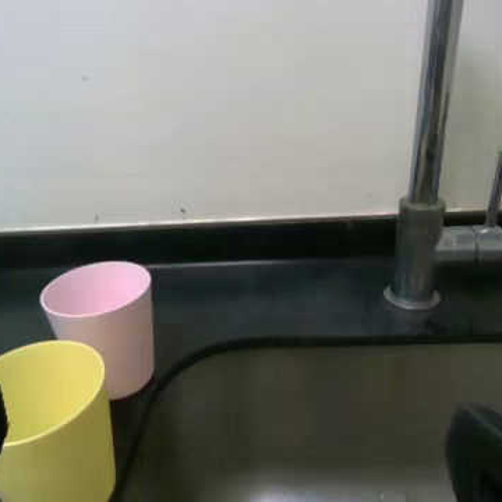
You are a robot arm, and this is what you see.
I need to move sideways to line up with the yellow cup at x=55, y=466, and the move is 0.08 metres to the left.
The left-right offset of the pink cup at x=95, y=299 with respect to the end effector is 0.10 metres to the left.
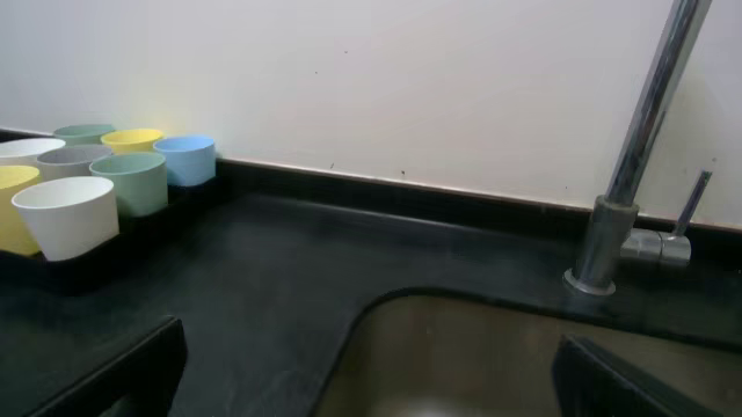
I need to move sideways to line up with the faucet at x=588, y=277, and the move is 0.22 metres to the right.
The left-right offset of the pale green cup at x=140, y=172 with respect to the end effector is 0.26 metres to the left.
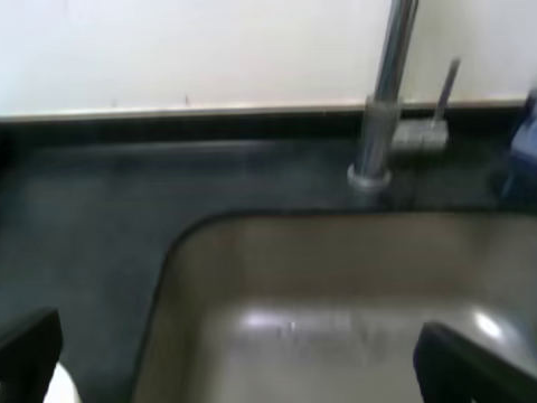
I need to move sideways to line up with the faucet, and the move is 0.15 metres to the right.
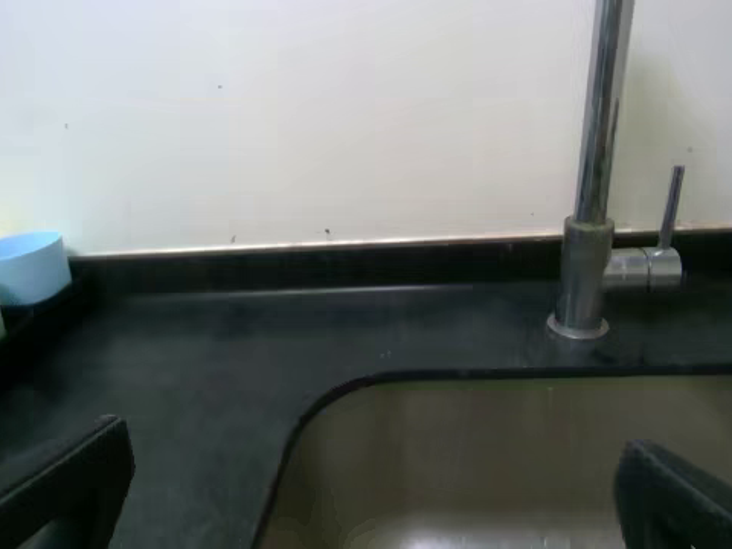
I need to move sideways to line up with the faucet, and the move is 0.18 metres to the right.
